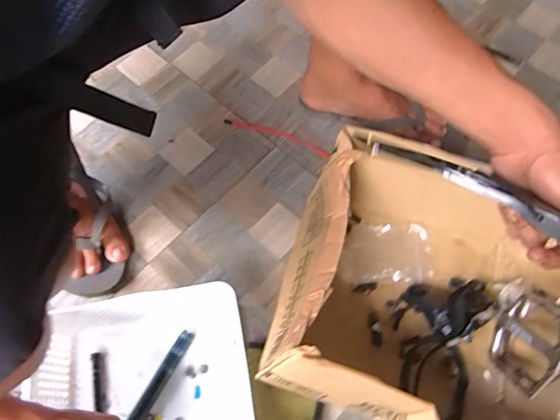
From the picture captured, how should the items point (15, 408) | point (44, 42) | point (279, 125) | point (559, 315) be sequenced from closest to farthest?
1. point (44, 42)
2. point (15, 408)
3. point (559, 315)
4. point (279, 125)

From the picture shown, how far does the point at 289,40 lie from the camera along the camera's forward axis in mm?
793

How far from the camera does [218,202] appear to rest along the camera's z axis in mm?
683

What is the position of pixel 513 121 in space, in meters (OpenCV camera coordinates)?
(0.189, -0.071, 0.356)

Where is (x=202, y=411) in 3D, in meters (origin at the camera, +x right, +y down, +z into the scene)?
(-0.097, 0.254, 0.547)

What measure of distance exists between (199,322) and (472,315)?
1.113 feet

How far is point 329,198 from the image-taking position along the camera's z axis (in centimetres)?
55.9

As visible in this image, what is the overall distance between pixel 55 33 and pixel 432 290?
49.2 cm

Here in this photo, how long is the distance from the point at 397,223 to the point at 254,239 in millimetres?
205

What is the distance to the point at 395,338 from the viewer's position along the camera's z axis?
558 millimetres

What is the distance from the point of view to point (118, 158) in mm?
721

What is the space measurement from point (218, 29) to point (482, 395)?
0.725 metres

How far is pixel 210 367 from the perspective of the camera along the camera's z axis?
56.6 centimetres

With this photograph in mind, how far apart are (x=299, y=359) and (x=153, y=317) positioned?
0.824ft

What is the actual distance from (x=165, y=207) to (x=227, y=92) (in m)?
0.231

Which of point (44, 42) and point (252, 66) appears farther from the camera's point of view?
point (252, 66)

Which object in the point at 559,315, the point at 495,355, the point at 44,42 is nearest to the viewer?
the point at 44,42

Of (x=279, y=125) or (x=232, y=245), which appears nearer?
(x=232, y=245)

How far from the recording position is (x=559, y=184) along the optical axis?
13.19 inches

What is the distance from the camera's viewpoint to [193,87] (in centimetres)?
77.6

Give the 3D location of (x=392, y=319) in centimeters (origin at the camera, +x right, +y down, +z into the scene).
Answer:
(14.7, 14.4, 56.9)

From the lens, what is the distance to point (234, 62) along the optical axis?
79.3 centimetres
